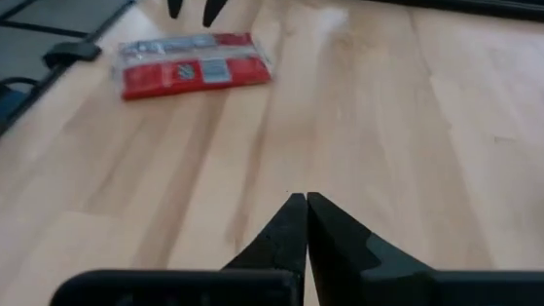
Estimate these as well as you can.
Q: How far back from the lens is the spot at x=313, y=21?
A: 0.451m
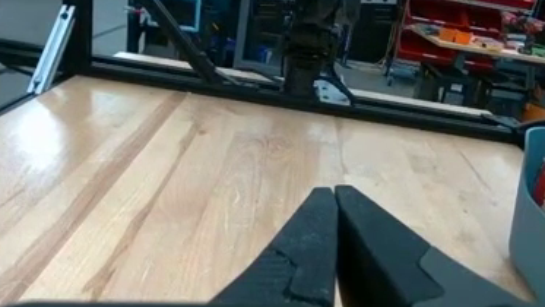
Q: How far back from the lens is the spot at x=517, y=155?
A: 0.689m
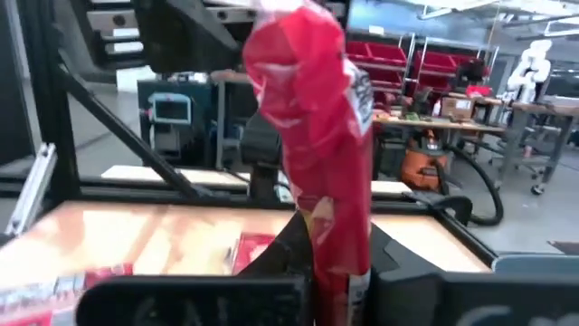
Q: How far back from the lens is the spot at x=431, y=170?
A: 2.813m
